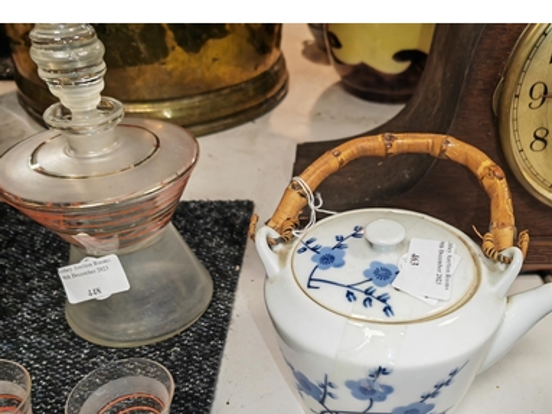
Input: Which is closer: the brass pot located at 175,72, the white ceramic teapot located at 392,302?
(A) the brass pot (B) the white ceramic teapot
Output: (B) the white ceramic teapot
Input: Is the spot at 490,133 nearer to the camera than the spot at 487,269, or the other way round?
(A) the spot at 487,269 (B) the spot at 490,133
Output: (A) the spot at 487,269
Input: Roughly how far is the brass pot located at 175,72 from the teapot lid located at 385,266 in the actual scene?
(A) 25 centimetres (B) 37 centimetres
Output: (B) 37 centimetres
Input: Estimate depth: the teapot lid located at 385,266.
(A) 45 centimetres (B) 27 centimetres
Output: (A) 45 centimetres
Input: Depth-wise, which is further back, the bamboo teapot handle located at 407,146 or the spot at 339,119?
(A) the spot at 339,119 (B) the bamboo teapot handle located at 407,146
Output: (A) the spot at 339,119
